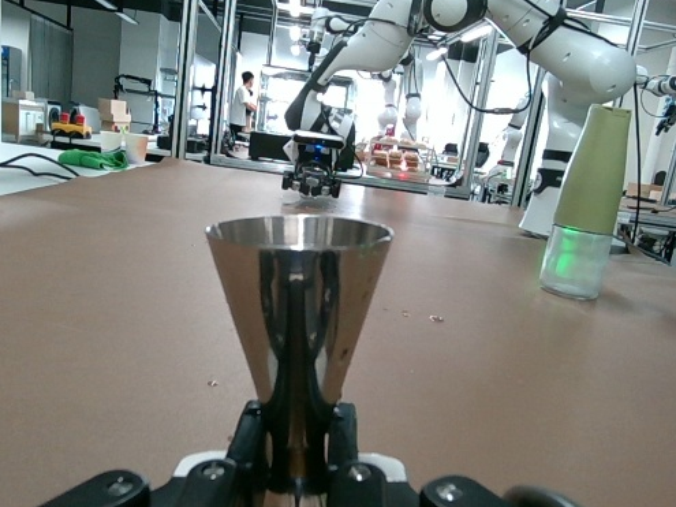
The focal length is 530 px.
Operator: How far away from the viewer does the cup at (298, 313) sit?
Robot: about 11.5 centimeters
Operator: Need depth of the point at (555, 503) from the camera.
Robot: about 10.8 centimeters
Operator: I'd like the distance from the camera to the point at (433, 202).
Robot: about 154.6 centimeters
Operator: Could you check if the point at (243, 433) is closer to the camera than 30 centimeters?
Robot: yes
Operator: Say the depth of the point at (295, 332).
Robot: about 11.6 centimeters
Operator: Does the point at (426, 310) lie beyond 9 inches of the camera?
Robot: yes
